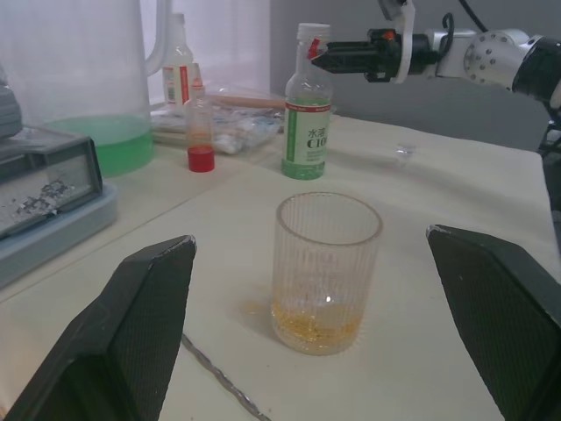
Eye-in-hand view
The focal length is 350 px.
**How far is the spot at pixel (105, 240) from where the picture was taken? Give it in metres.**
Close to 0.345 m.

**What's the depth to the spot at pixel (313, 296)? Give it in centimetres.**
22.1 cm, roughly.

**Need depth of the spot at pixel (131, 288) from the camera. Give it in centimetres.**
Roughly 6.6 cm from the viewpoint.

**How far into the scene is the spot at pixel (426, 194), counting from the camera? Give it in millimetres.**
458 mm or so.

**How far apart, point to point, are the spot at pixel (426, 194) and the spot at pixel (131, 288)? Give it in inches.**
Estimated: 17.8 in.

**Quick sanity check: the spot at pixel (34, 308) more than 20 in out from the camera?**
No.

